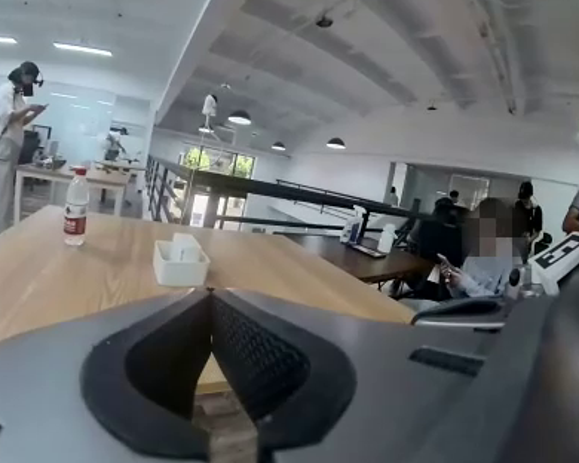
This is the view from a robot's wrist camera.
Input: How far away from the viewer does the spot at pixel (257, 163) sit? [m]
Output: 6.92 metres
Input: what depth is the spot at pixel (382, 299) at
[m]
Output: 0.79 metres
Input: Compute the depth of the spot at pixel (52, 48) in camera coordinates. [m]
Output: 1.89 metres
Input: Is the spot at pixel (275, 207) located more distant from the camera compared to the spot at pixel (275, 14)?
Output: yes
Input: What depth does the camera see the spot at pixel (82, 230) at? [m]
Output: 0.45 metres
Input: From where this photo was taken, how far away is the spot at pixel (296, 14)? [m]
Output: 2.52 metres
Input: dist the spot at pixel (52, 48) to the spot at pixel (296, 14)? [m]
Output: 5.18 metres
